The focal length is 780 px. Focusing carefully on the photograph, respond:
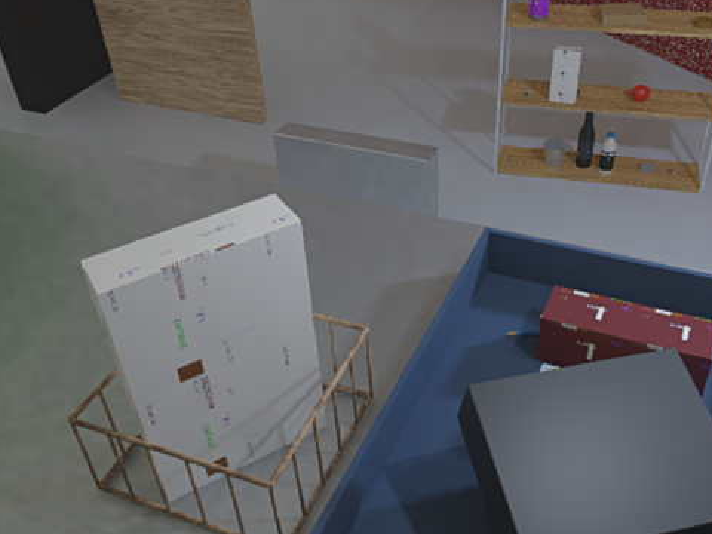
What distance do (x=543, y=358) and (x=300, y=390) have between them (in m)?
0.319

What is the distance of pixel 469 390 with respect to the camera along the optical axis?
769 mm

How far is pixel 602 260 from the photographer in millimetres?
1041

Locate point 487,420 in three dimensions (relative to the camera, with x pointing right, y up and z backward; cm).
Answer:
(12.7, -14.8, -74.8)

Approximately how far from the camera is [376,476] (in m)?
0.855

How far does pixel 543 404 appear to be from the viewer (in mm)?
761

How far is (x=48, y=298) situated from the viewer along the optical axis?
3.803 feet

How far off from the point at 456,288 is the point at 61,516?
0.529 meters

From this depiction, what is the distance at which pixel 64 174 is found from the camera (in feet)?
4.744

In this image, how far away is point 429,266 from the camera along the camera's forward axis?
3.818 ft

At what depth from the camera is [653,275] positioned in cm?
102.0

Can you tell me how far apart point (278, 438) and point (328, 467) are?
69 millimetres

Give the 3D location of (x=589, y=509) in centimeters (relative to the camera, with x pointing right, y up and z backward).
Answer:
(21.2, -22.0, -69.9)

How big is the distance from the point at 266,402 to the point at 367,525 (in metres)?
0.169

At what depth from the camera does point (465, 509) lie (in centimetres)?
82.3

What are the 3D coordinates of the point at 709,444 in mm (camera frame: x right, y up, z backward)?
(343, -172, -743)
